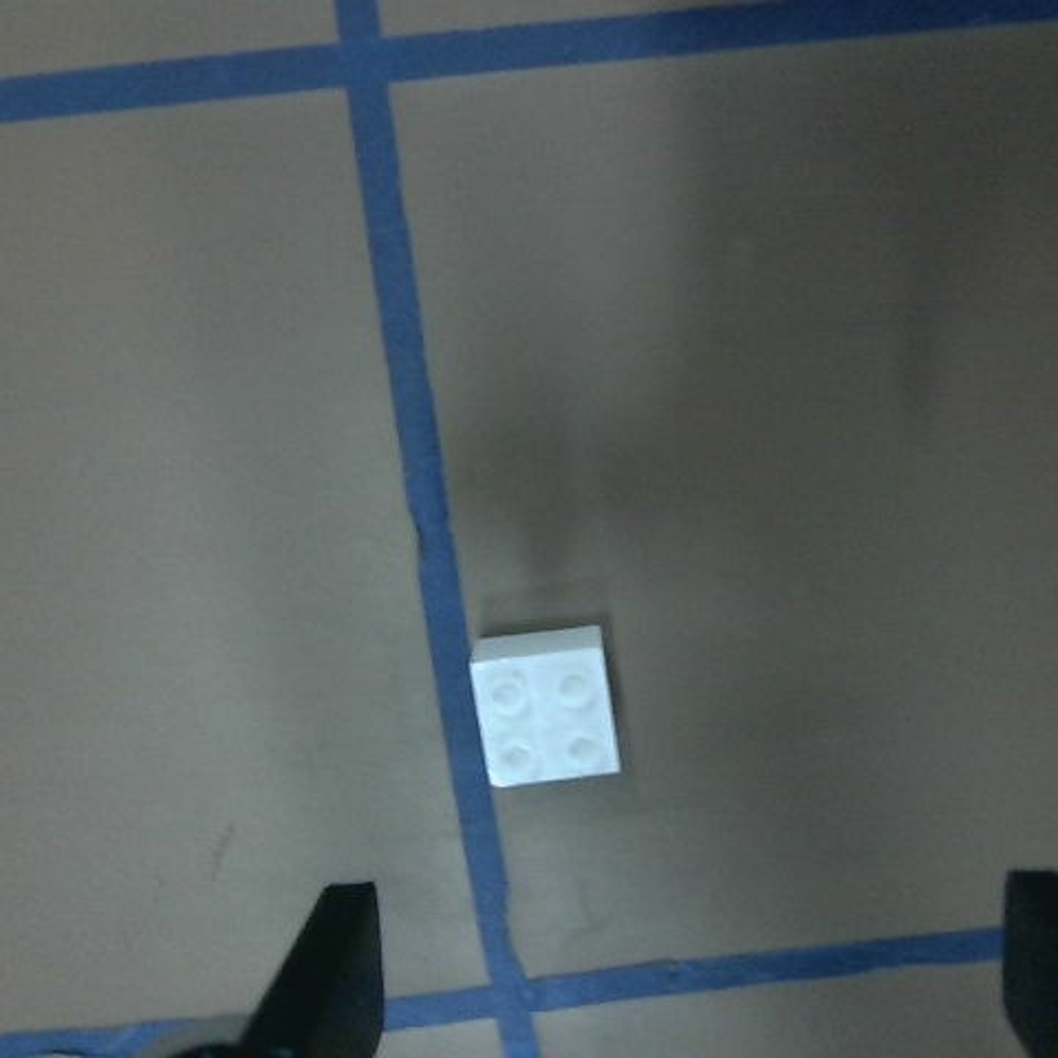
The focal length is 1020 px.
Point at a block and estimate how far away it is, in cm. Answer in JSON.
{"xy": [549, 708], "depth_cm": 24.4}
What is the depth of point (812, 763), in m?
0.268
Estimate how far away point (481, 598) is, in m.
0.259
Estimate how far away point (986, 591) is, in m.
0.260
